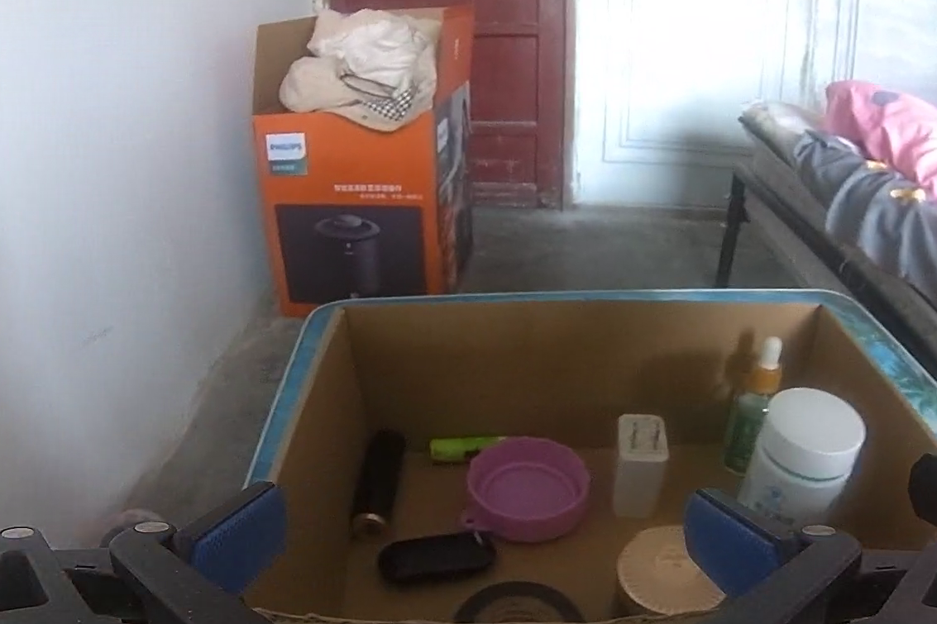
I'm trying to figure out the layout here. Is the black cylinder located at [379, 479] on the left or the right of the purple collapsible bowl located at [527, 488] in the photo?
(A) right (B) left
B

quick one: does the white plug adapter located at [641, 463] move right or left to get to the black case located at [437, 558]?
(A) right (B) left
B

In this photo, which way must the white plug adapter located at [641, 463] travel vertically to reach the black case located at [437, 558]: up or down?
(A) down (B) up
A

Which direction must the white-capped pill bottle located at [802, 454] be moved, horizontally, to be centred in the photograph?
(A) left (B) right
A

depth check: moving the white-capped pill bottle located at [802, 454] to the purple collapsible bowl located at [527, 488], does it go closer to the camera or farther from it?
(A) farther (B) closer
A

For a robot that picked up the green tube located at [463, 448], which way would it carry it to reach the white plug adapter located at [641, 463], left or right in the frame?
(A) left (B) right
B

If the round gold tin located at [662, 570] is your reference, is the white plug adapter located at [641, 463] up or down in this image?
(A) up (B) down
A

